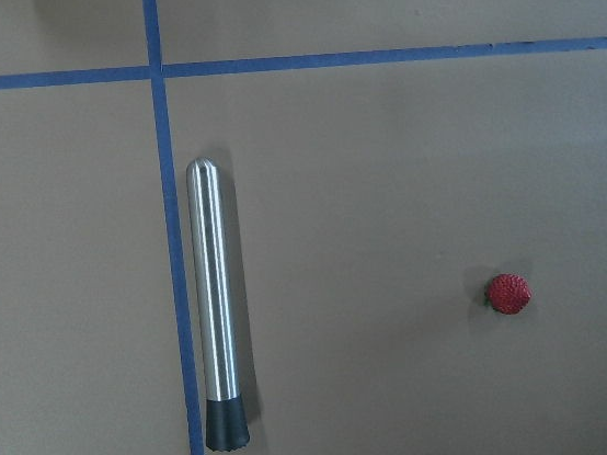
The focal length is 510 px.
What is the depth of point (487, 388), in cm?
41.3
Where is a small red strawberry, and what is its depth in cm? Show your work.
Pixel: (507, 289)
Edge pixels: (494, 278), (523, 307)
Apparent size = sqrt((523 - 494)**2 + (307 - 278)**2) = 41 px
Actual size ~ 3.0 cm
Distance from the camera = focal length * actual size / apparent size = 510 * 3.0 / 41 = 37.3 cm
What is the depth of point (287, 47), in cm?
39.0
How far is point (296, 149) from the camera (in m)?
0.392
